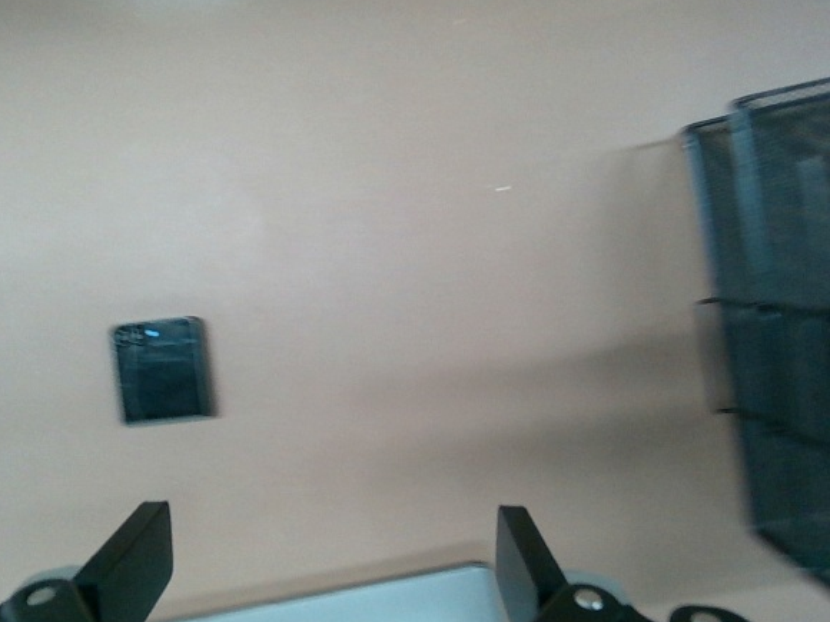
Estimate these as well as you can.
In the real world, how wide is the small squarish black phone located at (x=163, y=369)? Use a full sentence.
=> The breadth of the small squarish black phone located at (x=163, y=369) is about 7.8 cm.
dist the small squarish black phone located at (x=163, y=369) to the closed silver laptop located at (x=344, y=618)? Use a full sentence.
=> The estimated distance from the closed silver laptop located at (x=344, y=618) to the small squarish black phone located at (x=163, y=369) is 25.3 cm.
